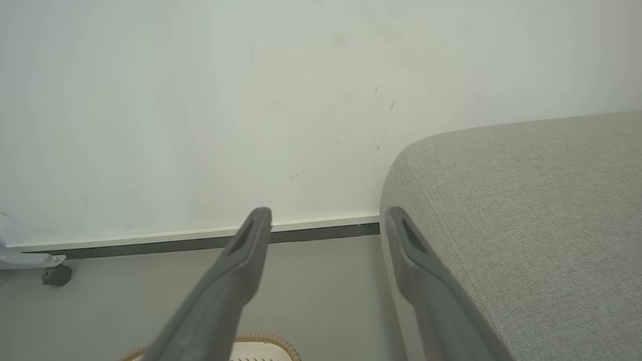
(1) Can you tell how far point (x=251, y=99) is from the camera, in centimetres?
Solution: Somewhere near 60.9 centimetres.
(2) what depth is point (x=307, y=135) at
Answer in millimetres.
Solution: It's 638 millimetres away.
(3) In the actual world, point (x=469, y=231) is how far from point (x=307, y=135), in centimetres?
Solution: ~43.0 centimetres
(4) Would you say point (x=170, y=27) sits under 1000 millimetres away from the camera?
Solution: Yep.
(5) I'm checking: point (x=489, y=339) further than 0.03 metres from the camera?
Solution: Yep.
